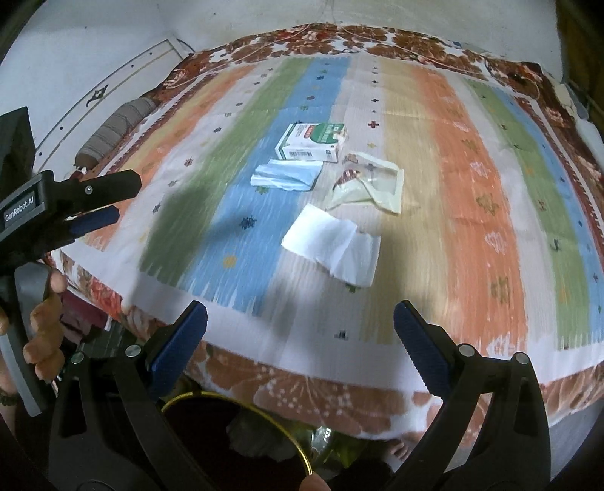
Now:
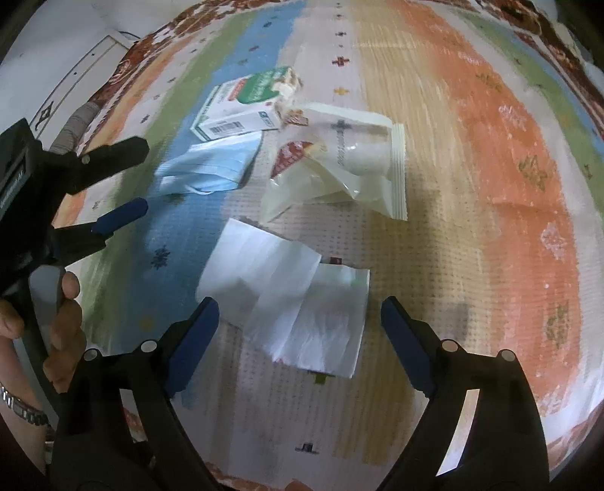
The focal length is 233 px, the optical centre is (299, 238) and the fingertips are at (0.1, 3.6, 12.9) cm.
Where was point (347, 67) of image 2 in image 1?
[377, 129]
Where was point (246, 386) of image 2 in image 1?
[306, 294]
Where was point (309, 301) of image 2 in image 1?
[350, 247]
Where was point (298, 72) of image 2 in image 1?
[346, 127]
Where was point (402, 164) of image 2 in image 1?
[401, 188]
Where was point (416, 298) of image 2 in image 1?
[403, 253]
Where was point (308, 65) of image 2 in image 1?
[352, 123]
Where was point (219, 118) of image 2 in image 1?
[298, 147]
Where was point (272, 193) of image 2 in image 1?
[333, 195]
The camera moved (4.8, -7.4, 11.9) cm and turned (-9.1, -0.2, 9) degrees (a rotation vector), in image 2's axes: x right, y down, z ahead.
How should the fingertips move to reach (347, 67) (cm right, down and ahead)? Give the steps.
Same point in image 1: (377, 129)
Lens distortion: too large to triangulate
Depth by eye ≈ 20.4 cm
Right of the camera ≈ 5.3 cm
Down from the camera ≈ -19.1 cm
From the fingertips = (right, down, depth) - fingertips = (5.3, -19.1, 20.4) - (0.1, 3.6, 12.9) = (5.2, -22.7, 7.5) cm
Between the fingers? no
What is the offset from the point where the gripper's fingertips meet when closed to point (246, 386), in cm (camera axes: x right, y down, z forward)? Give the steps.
Same point in image 1: (306, 294)
Lens distortion: too large to triangulate
Depth by eye ≈ 12.0 cm
Right of the camera ≈ -3.3 cm
Down from the camera ≈ 9.2 cm
From the fingertips = (right, down, depth) - fingertips = (-3.3, 9.2, 12.0) - (0.1, 3.6, 12.9) = (-3.4, 5.6, -0.9) cm
Between the fingers? no
